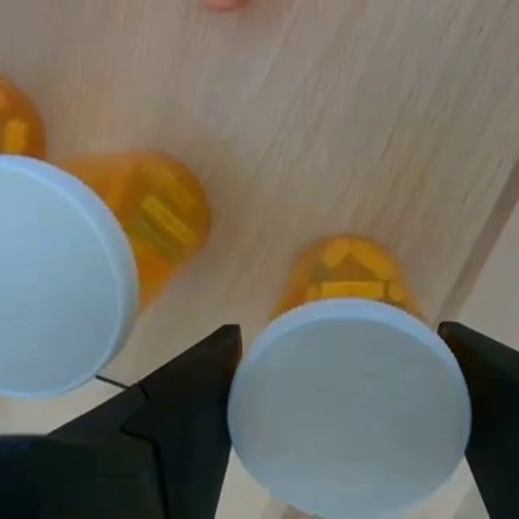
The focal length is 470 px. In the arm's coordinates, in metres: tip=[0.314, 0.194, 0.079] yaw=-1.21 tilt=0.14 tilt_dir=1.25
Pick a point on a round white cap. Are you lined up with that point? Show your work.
Round white cap: at (351, 408)
Where the gripper would land: (338, 345)
Error right in the picture ≈ 0.002 m
Error up in the picture ≈ 0.000 m
Picture right, in the arm's axes = (cos(yaw), sin(yaw)) = (cos(-1.21), sin(-1.21)) = (0.353, -0.936)
Picture up, in the arm's axes = (-sin(yaw), cos(yaw)) = (0.936, 0.353)
Move = error right × picture right + error up × picture up = 0.002 × (0.353, -0.936) + 0.000 × (0.936, 0.353) = (0.001, -0.002) m
Target = tip + move = (0.314, 0.194) + (0.001, -0.002) = (0.315, 0.192) m
Distance to move = √(0.001² + (-0.002)²) = 0.002 m
Lined up (within 0.02 m)? 0.002 < 0.02, so yes
